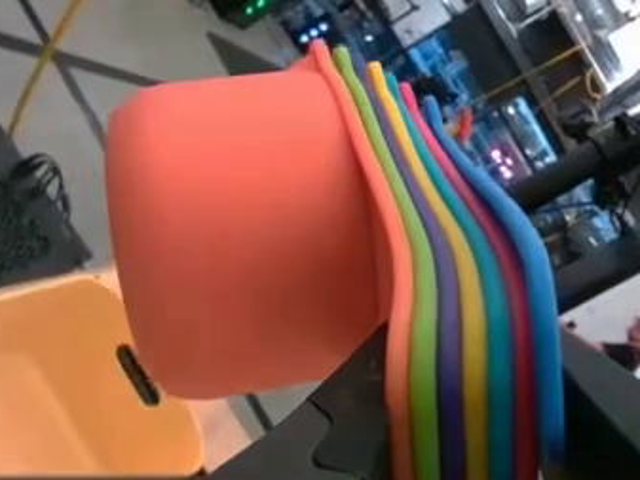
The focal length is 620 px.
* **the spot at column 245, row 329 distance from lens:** 11.9 centimetres
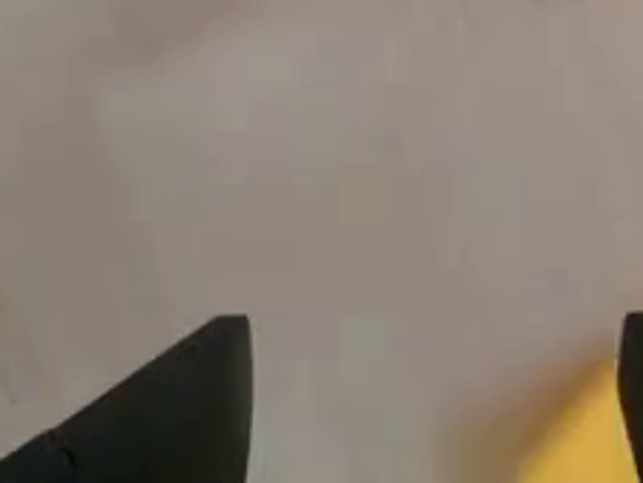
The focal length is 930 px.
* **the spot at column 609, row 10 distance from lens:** 15.1 centimetres
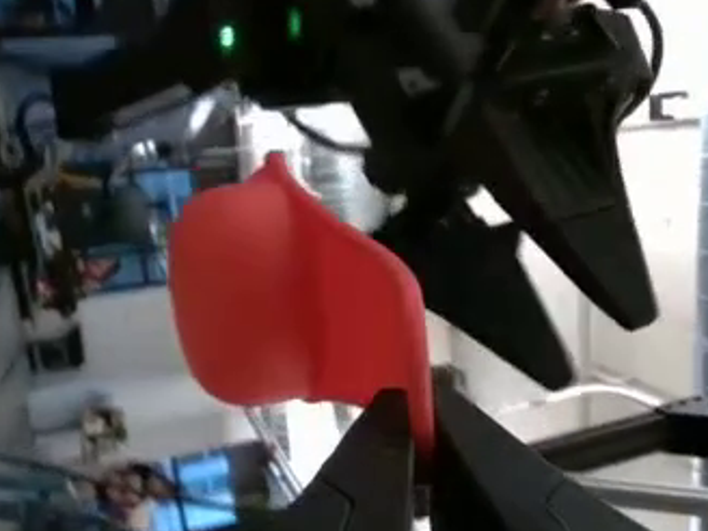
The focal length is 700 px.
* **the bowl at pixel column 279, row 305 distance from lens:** 13.2 centimetres
